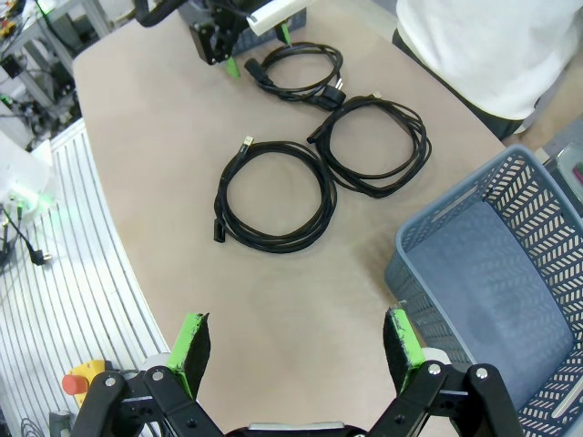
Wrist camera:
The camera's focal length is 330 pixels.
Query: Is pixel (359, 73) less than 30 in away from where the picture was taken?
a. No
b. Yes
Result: b.
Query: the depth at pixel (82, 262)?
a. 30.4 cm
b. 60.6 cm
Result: b.
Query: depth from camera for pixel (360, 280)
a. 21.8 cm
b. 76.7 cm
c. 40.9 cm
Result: c.
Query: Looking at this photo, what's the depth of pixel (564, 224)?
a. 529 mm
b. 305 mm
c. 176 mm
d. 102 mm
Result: b.
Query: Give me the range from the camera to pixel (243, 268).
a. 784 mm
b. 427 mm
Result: b.
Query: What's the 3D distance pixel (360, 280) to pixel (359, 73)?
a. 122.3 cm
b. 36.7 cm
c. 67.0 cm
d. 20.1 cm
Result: b.
